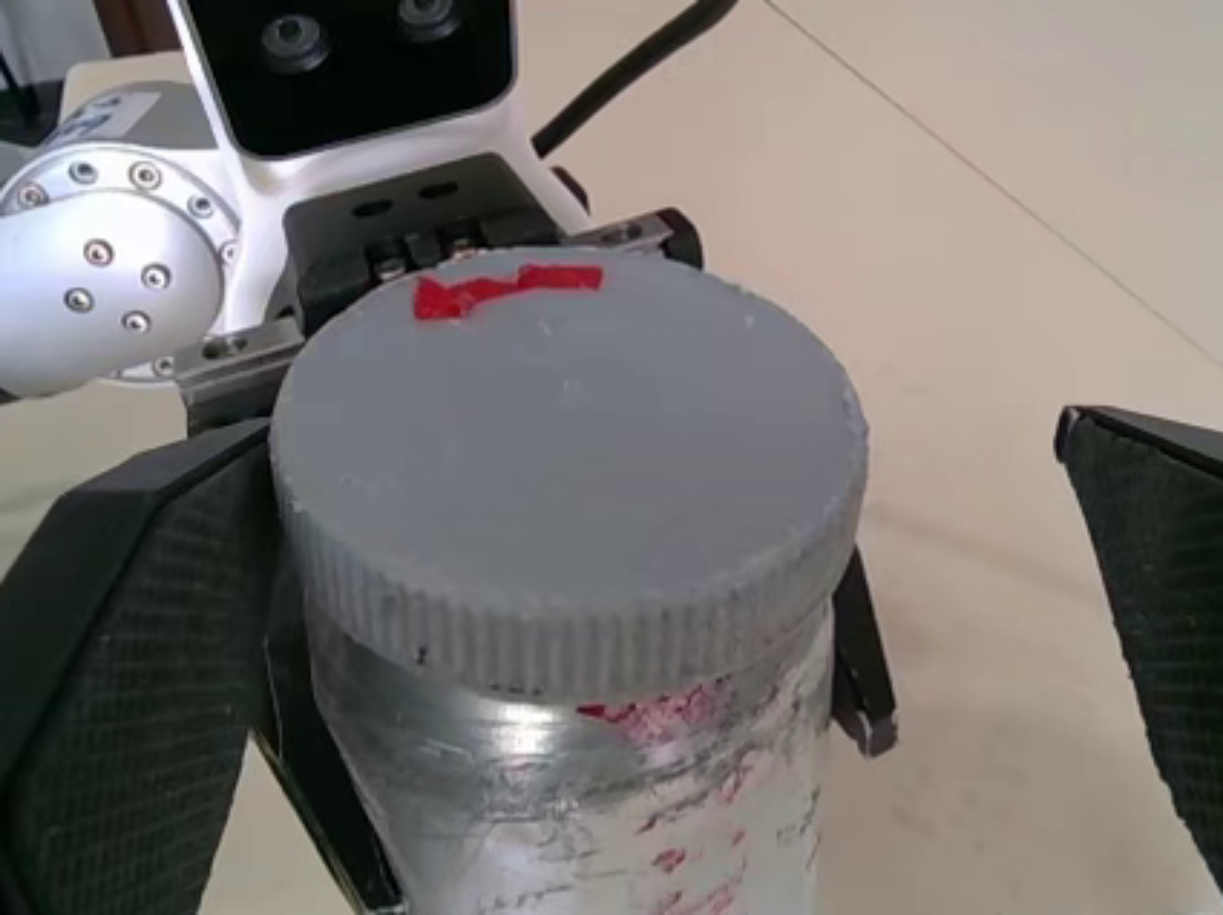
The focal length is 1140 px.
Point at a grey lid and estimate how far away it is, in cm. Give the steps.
Pixel: (553, 493)
Endpoints: (277, 476), (864, 476)
Apparent size = 864 − 277 = 587 px
Real size ≈ 4.3 cm
Depth = focal length × real size / apparent size = 1140 × 4.3 / 587 = 8.4 cm
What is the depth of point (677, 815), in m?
0.086
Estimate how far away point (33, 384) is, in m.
0.244
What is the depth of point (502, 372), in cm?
9.2
